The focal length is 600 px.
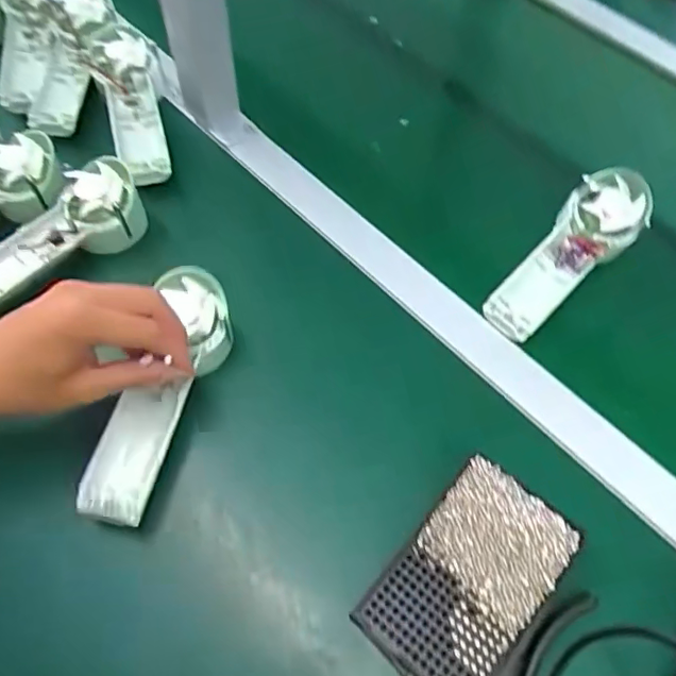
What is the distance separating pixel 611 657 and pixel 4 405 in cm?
40.2

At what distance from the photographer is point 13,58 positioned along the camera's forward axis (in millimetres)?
615

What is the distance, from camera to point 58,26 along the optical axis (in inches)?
23.36

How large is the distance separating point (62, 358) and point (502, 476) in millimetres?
286

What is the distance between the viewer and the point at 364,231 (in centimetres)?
52.7

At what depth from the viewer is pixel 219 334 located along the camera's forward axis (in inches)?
17.14

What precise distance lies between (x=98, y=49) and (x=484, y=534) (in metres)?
0.542

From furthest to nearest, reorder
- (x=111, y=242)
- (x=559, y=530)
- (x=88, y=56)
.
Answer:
(x=88, y=56)
(x=111, y=242)
(x=559, y=530)

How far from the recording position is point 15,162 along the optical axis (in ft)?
1.606

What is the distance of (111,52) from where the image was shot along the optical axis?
0.562m

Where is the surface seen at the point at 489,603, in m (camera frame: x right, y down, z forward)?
(0.094, 0.164, 0.368)

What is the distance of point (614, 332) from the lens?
49.6 cm

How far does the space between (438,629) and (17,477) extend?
1.069ft

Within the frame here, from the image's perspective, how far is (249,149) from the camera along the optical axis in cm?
59.2

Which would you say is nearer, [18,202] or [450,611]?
[450,611]

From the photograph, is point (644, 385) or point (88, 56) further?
point (88, 56)

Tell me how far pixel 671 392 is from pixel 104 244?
48.1 centimetres

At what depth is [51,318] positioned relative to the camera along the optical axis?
344mm

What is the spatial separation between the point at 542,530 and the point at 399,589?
0.325 feet

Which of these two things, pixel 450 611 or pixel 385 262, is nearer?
pixel 450 611

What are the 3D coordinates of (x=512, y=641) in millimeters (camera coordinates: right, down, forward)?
(106, 183, 359)

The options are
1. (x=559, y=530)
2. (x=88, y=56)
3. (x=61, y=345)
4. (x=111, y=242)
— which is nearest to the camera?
(x=61, y=345)

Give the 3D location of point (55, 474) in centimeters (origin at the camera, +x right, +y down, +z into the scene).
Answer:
(-21.8, 10.5, 46.0)
